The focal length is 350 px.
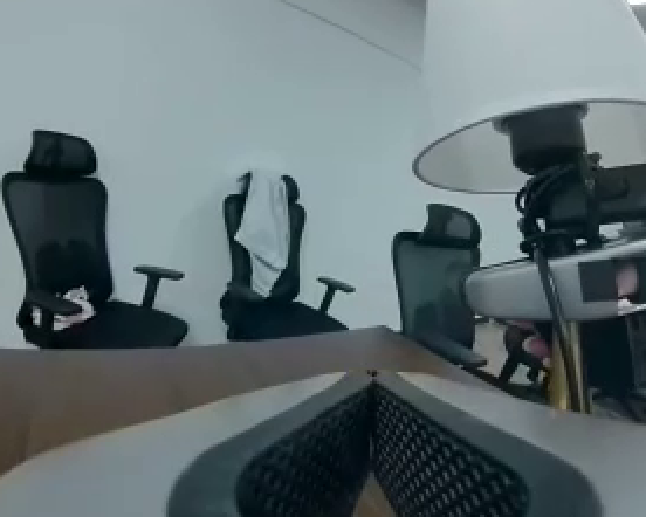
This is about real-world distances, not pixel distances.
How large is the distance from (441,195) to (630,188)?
106.85 inches

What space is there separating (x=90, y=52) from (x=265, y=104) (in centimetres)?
92.0

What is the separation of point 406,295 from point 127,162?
4.591 feet

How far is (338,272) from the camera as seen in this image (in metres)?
2.293

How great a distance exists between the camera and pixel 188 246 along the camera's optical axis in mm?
1793

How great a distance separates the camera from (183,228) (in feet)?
5.788

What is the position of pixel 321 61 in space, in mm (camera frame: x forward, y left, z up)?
(1914, 29, 1174)

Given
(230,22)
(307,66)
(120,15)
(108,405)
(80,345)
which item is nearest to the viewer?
(108,405)

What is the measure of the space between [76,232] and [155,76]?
2.672 feet

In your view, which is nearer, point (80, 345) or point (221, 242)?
point (80, 345)

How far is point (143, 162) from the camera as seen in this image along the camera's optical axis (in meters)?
1.597

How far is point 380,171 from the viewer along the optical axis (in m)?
2.309

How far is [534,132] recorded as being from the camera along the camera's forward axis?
167 millimetres

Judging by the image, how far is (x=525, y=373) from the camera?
1967 millimetres

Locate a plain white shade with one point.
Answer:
(541,38)

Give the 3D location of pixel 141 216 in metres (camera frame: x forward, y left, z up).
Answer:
(1.652, 0.888, 0.184)

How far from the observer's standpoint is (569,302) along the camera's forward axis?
0.464ft

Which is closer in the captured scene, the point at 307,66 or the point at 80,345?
the point at 80,345
